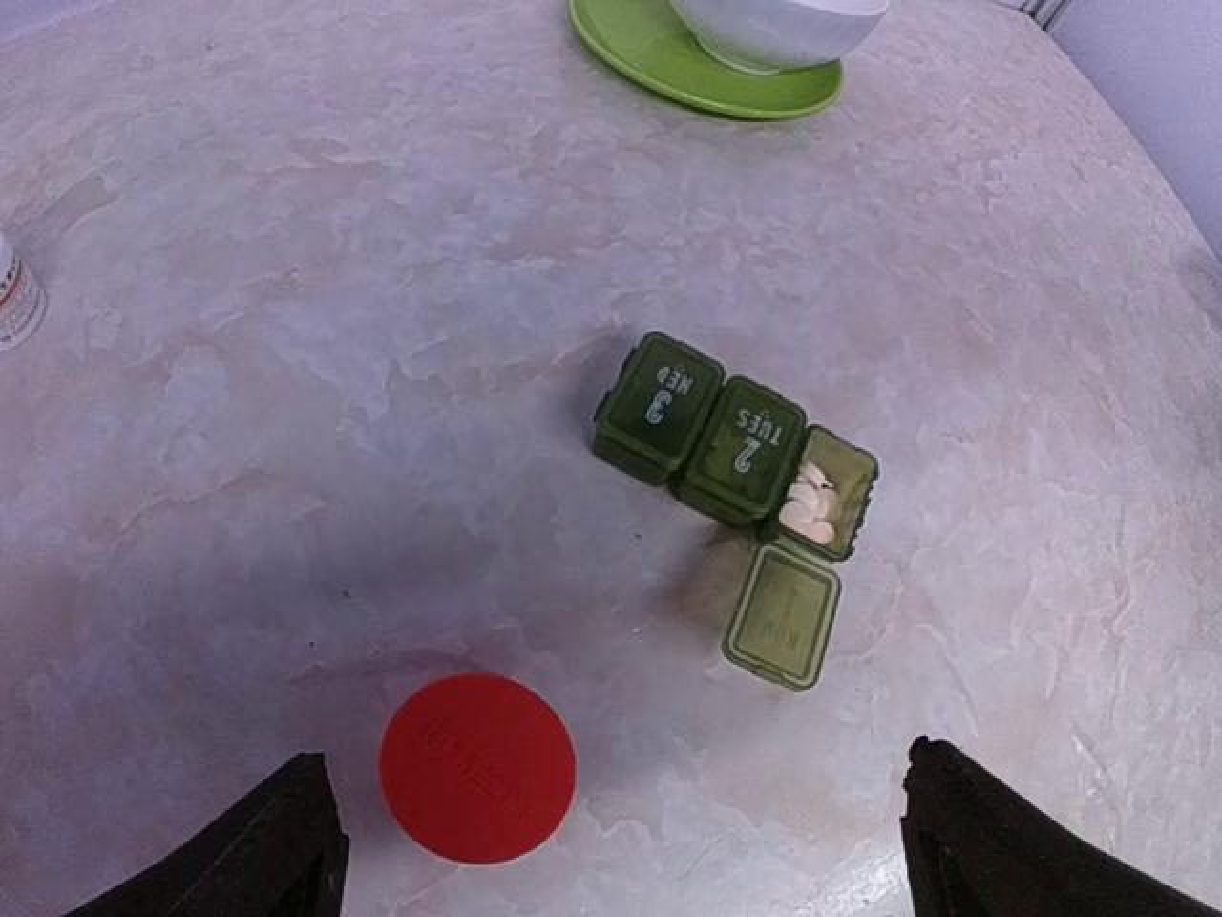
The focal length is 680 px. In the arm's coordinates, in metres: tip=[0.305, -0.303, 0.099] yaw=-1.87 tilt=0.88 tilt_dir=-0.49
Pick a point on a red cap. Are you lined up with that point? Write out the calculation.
Red cap: pixel (478, 753)
Going straight down, the gripper lands at: (556, 770)
Gap right in the image: about -0.020 m
Gap up in the image: about 0.004 m
Image right, in the arm's axes = (cos(yaw), sin(yaw)) = (cos(-1.87), sin(-1.87)) = (-0.295, -0.956)
Image up, in the arm's axes = (-sin(yaw), cos(yaw)) = (0.956, -0.295)
Move = gap right * image right + gap up * image up = -0.020 * (-0.295, -0.956) + 0.004 * (0.956, -0.295) = (0.010, 0.018) m
Target = tip + move = (0.305, -0.303) + (0.010, 0.018) = (0.315, -0.285) m
Distance to move = sqrt(0.010^2 + 0.018^2) = 0.021 m
Lined up (within 0.02 m)? 0.021 >= 0.02, so no
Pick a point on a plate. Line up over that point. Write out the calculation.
Plate: pixel (638, 37)
Going straight down, the gripper lands at: (556, 770)
Gap right in the image: about 0.035 m
Gap up in the image: about 0.329 m
Image right, in the arm's axes = (cos(yaw), sin(yaw)) = (cos(-1.87), sin(-1.87)) = (-0.295, -0.956)
Image up, in the arm's axes = (-sin(yaw), cos(yaw)) = (0.956, -0.295)
Move = gap right * image right + gap up * image up = 0.035 * (-0.295, -0.956) + 0.329 * (0.956, -0.295) = (0.304, -0.131) m
Target = tip + move = (0.305, -0.303) + (0.304, -0.131) = (0.609, -0.434) m
Distance to move = sqrt(0.304^2 + (-0.131)^2) = 0.331 m
Lined up already (within 0.02 m)? 0.331 >= 0.02, so no
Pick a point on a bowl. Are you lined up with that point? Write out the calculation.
Bowl: pixel (757, 37)
Going straight down, the gripper lands at: (556, 770)
Gap right in the image: about 0.081 m
Gap up in the image: about 0.291 m
Image right, in the arm's axes = (cos(yaw), sin(yaw)) = (cos(-1.87), sin(-1.87)) = (-0.295, -0.956)
Image up, in the arm's axes = (-sin(yaw), cos(yaw)) = (0.956, -0.295)
Move = gap right * image right + gap up * image up = 0.081 * (-0.295, -0.956) + 0.291 * (0.956, -0.295) = (0.254, -0.163) m
Target = tip + move = (0.305, -0.303) + (0.254, -0.163) = (0.559, -0.466) m
Distance to move = sqrt(0.254^2 + (-0.163)^2) = 0.302 m
Lined up (within 0.02 m)? 0.302 >= 0.02, so no
